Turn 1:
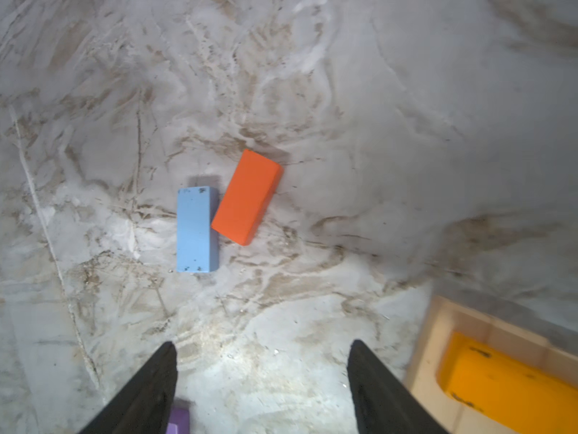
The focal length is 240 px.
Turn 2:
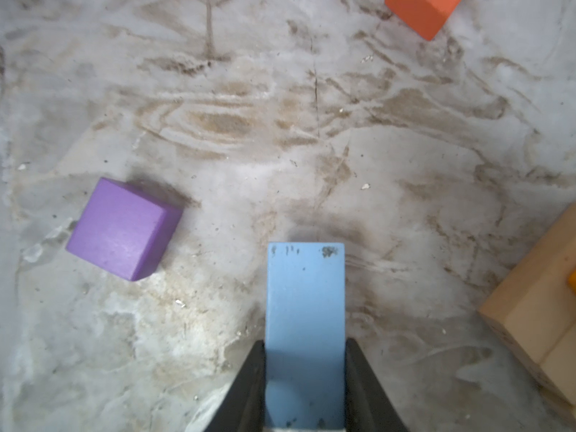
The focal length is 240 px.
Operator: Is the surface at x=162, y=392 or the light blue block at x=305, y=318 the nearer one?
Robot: light blue block at x=305, y=318
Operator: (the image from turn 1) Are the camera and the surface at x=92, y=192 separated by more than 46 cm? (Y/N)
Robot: N
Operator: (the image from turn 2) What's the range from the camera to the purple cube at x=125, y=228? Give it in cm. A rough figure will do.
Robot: 10
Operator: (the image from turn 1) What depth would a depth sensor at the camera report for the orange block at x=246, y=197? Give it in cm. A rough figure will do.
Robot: 17
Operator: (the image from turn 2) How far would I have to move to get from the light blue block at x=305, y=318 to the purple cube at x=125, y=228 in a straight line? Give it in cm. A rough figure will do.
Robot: 8
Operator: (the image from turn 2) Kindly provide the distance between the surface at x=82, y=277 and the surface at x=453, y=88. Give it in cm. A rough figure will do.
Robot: 19
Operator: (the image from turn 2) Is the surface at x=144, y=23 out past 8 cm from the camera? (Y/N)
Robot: Y
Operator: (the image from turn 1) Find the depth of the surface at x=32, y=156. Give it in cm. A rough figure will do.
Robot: 23
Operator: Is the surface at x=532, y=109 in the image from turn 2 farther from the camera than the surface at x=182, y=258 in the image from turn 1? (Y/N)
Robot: N
